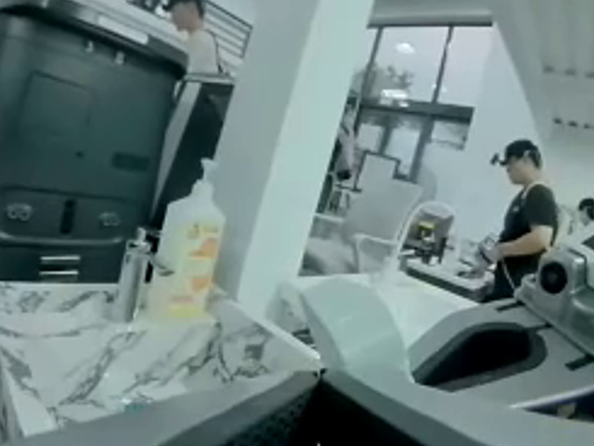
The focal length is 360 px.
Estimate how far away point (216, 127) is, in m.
1.221
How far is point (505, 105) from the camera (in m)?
5.236
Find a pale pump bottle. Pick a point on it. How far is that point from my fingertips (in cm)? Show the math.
Where the fingertips would meet: pixel (346, 348), depth ≈ 11.0 cm
Pale pump bottle: pixel (195, 226), depth ≈ 61.9 cm
Forward = object depth - fingertip depth = 61.9 - 11.0 = 50.9 cm
Right of the fingertips ≈ -22.9 cm
Down from the fingertips ≈ 2.7 cm
Straight-line distance = sqrt(forward^2 + right^2 + down^2) = sqrt(50.9^2 + (-22.9)^2 + 2.7^2) = 55.9 cm
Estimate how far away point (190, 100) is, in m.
1.294
